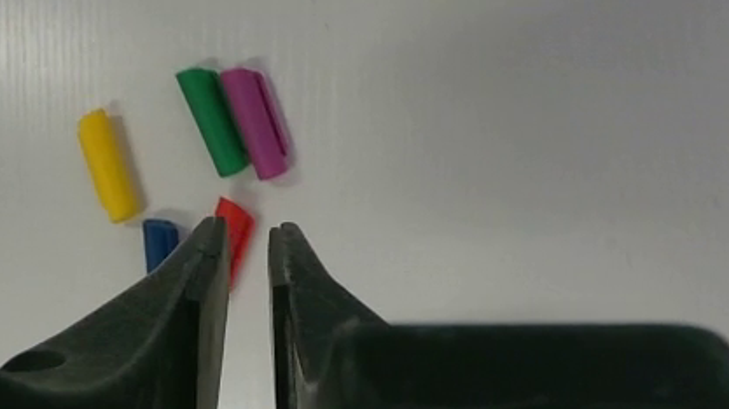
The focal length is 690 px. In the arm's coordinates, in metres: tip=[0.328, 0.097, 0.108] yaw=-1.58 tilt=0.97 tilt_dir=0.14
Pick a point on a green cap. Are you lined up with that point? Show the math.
Green cap: at (198, 83)
Going straight down, the gripper lands at: (326, 216)
Gap right in the image ≈ -0.045 m
Gap up in the image ≈ 0.049 m
Image right, in the arm's axes = (cos(yaw), sin(yaw)) = (cos(-1.58), sin(-1.58)) = (-0.009, -1.000)
Image up, in the arm's axes = (-sin(yaw), cos(yaw)) = (1.000, -0.009)
Move = gap right × image right + gap up × image up = -0.045 × (-0.009, -1.000) + 0.049 × (1.000, -0.009) = (0.049, 0.045) m
Goal = tip + move = (0.328, 0.097) + (0.049, 0.045) = (0.377, 0.142) m
Distance to move = √(0.049² + 0.045²) = 0.067 m
Lined up (within 0.02 m)? 0.067 ≥ 0.02, so no
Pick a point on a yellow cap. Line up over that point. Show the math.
Yellow cap: at (109, 170)
Going straight down, the gripper lands at: (326, 216)
Gap right in the image ≈ -0.080 m
Gap up in the image ≈ 0.017 m
Image right, in the arm's axes = (cos(yaw), sin(yaw)) = (cos(-1.58), sin(-1.58)) = (-0.009, -1.000)
Image up, in the arm's axes = (-sin(yaw), cos(yaw)) = (1.000, -0.009)
Move = gap right × image right + gap up × image up = -0.080 × (-0.009, -1.000) + 0.017 × (1.000, -0.009) = (0.018, 0.080) m
Goal = tip + move = (0.328, 0.097) + (0.018, 0.080) = (0.346, 0.177) m
Distance to move = √(0.018² + 0.080²) = 0.082 m
Lined up to begin with (within 0.02 m)? 0.082 ≥ 0.02, so no
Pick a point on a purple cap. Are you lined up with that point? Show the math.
Purple cap: at (245, 84)
Going straight down, the gripper lands at: (326, 216)
Gap right in the image ≈ -0.028 m
Gap up in the image ≈ 0.048 m
Image right, in the arm's axes = (cos(yaw), sin(yaw)) = (cos(-1.58), sin(-1.58)) = (-0.009, -1.000)
Image up, in the arm's axes = (-sin(yaw), cos(yaw)) = (1.000, -0.009)
Move = gap right × image right + gap up × image up = -0.028 × (-0.009, -1.000) + 0.048 × (1.000, -0.009) = (0.048, 0.028) m
Goal = tip + move = (0.328, 0.097) + (0.048, 0.028) = (0.376, 0.125) m
Distance to move = √(0.048² + 0.028²) = 0.056 m
Lined up (within 0.02 m)? 0.056 ≥ 0.02, so no
